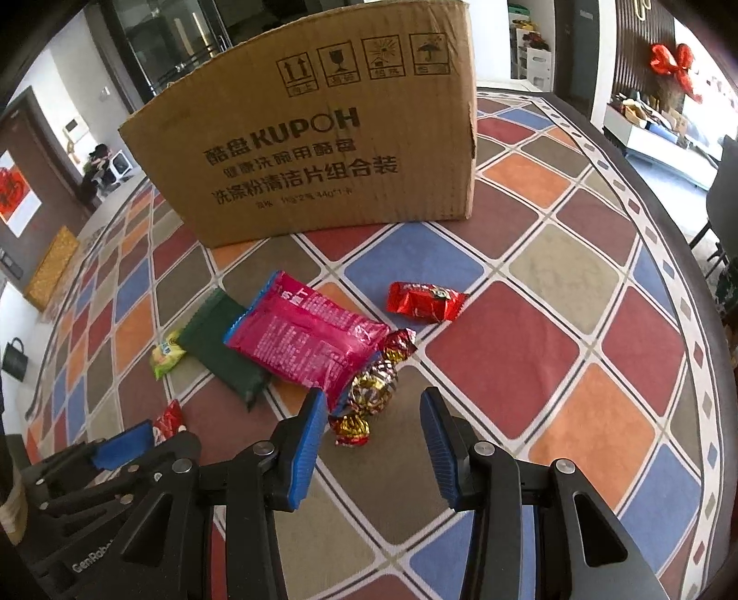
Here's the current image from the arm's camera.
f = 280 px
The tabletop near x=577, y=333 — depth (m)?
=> 0.132 m
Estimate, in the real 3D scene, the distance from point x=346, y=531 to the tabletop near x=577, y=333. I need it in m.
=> 0.161 m
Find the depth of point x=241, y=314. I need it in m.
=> 0.173 m
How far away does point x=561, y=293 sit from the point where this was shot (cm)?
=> 14.6 cm
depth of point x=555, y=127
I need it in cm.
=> 25.2 cm
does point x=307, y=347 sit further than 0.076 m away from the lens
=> Yes
